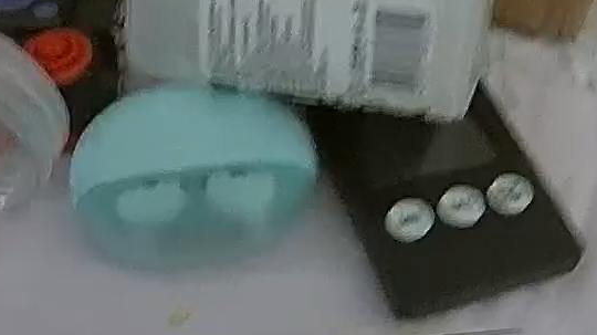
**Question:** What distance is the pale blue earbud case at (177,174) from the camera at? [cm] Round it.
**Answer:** Its depth is about 18 centimeters.

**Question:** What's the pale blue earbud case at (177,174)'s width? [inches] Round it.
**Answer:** About 2 inches across.

